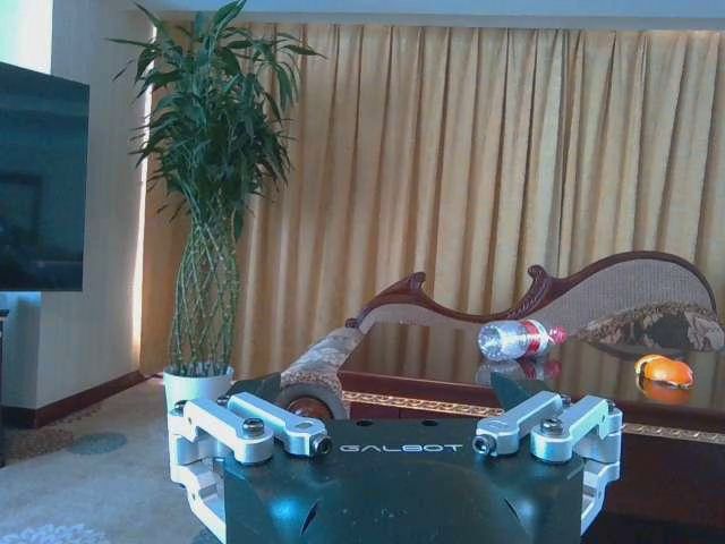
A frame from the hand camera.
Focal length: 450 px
distance from camera to the spot at 508,281? In m, please. Estimated at 2.60 m.
distance camera the bottle at 517,339
In m, please. Estimated at 0.72 m.
How far does the spot at 310,171 lie from the point of view of this shot? In m, please. I'd estimate 2.73 m.
The spot at 414,133 and the spot at 631,504: which of them is farther from the lens? The spot at 414,133, I'd say.
How far does the spot at 656,100 lie from the point of view of this shot? In m, please. 2.53 m.
Give the depth of the spot at 441,94 relative to the camera. In m, please. I'd estimate 2.64 m.
What's the length of the vector from the bottle at 517,339 to the spot at 310,171? In m, please. I get 2.23 m.
